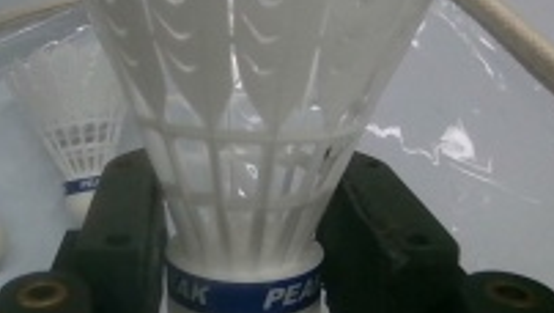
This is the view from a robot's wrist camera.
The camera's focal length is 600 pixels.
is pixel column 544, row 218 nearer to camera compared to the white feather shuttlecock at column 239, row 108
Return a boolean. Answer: False
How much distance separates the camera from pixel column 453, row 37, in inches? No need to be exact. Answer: 16 in from the camera.
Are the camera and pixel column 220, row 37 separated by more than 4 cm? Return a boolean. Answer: True
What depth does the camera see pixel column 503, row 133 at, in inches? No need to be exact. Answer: 16 in from the camera.
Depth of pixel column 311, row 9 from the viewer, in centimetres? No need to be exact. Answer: Pixel column 311, row 9 sits about 6 cm away.
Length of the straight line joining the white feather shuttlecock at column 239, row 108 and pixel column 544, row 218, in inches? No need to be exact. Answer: About 14 in.
